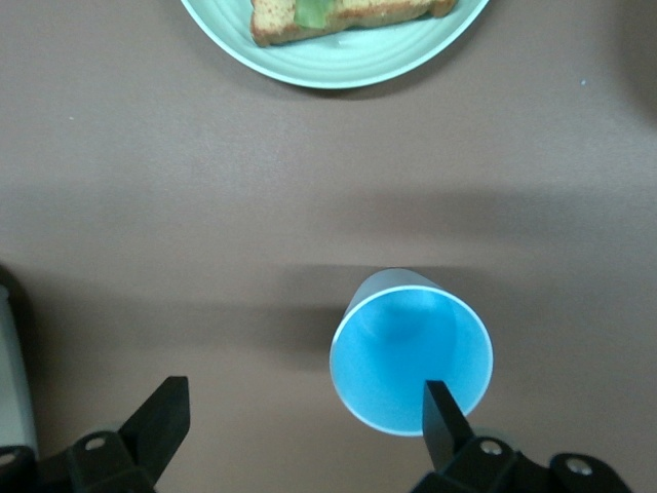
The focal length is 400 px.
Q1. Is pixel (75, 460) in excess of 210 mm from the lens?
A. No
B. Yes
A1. A. No

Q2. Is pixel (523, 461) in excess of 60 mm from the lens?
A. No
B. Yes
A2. B. Yes

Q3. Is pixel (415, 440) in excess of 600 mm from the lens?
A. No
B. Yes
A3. A. No

